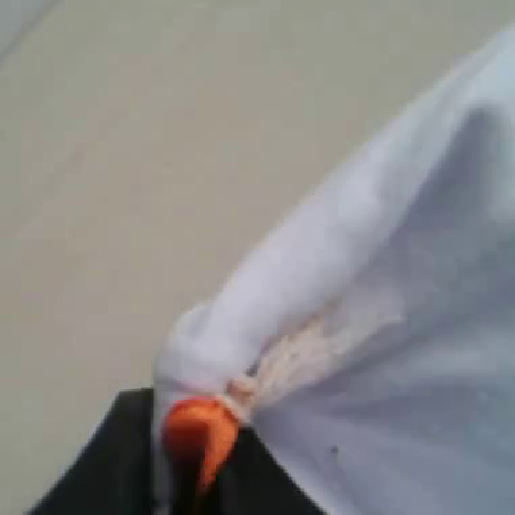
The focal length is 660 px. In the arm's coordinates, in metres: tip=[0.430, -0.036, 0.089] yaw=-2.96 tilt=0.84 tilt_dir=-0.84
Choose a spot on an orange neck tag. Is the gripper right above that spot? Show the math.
Orange neck tag: at (198, 434)
Spot straight below the gripper: (338, 459)
Error right in the image ≈ 0.016 m (measured in the arm's xy plane; from this camera angle, the point appears left of the landing spot)
Error up in the image ≈ -0.001 m
Image right, in the arm's axes = (cos(yaw), sin(yaw)) = (cos(-2.96), sin(-2.96)) = (-0.984, -0.181)
Image up, in the arm's axes = (-sin(yaw), cos(yaw)) = (0.181, -0.984)
Move = error right × image right + error up × image up = 0.016 × (-0.984, -0.181) + (-0.001) × (0.181, -0.984) = (-0.016, -0.002) m
Target = tip + move = (0.430, -0.036) + (-0.016, -0.002) = (0.414, -0.038) m
Length of the move = √((-0.016)² + (-0.002)²) = 0.016 m
Lined up (within 0.02 m)? 0.016 < 0.02, so yes
